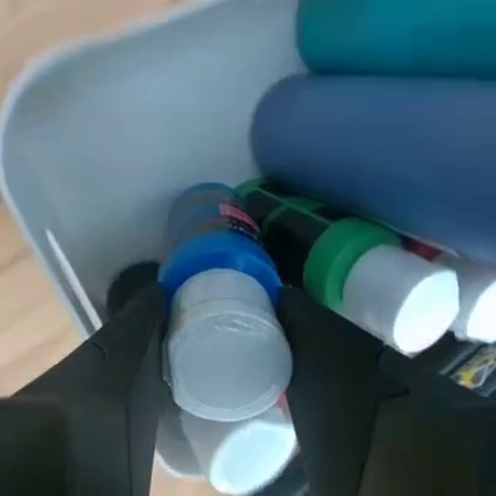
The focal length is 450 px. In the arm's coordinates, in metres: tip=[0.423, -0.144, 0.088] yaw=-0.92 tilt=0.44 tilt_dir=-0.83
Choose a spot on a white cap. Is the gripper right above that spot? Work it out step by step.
White cap: pixel (400, 290)
Going straight down, the gripper lands at: (115, 229)
Error right in the image ~ 0.050 m
Error up in the image ~ 0.003 m
Image right, in the arm's axes = (cos(yaw), sin(yaw)) = (cos(-0.92), sin(-0.92)) = (0.606, -0.796)
Image up, in the arm's axes = (-sin(yaw), cos(yaw)) = (0.796, 0.606)
Move = error right * image right + error up * image up = 0.050 * (0.606, -0.796) + 0.003 * (0.796, 0.606) = (0.033, -0.038) m
Target = tip + move = (0.423, -0.144) + (0.033, -0.038) = (0.456, -0.182) m
Distance to move = sqrt(0.033**2 + (-0.038)**2) = 0.050 m
Lined up (within 0.02 m)? 0.050 >= 0.02, so no
